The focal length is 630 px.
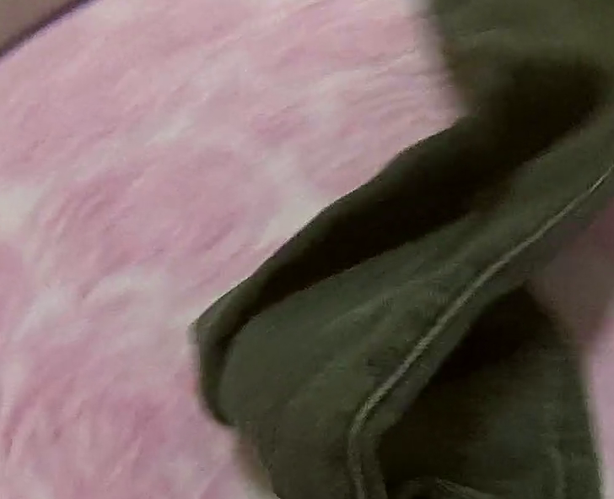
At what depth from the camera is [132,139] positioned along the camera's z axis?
15.32 inches

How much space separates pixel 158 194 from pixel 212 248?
0.199 feet

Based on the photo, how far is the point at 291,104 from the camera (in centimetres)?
37.6

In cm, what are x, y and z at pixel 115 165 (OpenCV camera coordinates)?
(-11.7, -5.4, 37.4)

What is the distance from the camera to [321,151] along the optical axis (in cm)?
34.1

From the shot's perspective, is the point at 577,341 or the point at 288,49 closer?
the point at 577,341

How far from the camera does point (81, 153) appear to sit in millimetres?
393

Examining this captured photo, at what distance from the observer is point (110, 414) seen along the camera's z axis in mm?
260

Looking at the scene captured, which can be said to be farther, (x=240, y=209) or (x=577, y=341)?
(x=240, y=209)

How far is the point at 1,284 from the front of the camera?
0.332 metres

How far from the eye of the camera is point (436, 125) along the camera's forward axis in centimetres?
33.7

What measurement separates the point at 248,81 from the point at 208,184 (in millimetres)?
97

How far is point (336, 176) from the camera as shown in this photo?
325 mm

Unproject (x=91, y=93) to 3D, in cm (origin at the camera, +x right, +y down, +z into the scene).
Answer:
(-16.1, -12.1, 44.3)

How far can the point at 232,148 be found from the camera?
1.179 feet

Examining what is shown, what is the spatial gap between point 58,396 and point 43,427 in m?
0.017

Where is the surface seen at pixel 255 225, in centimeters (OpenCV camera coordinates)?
(-2.6, -1.2, 31.4)

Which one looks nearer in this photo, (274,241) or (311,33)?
(274,241)

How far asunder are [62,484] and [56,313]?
95 mm

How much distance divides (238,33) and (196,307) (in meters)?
0.251

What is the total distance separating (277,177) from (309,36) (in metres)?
0.148
